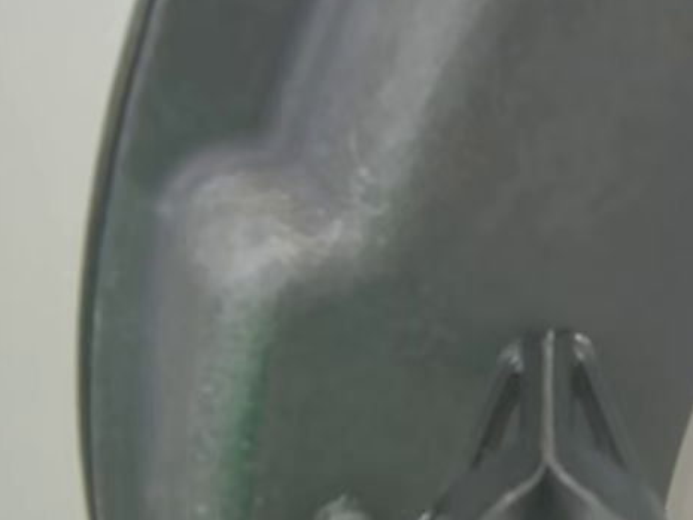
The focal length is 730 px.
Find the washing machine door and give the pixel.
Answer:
(450, 94)

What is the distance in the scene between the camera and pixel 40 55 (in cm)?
71.1

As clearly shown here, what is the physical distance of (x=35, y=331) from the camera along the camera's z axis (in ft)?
2.605

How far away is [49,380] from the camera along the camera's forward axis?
2.689 feet

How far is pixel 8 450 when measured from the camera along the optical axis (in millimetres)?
827
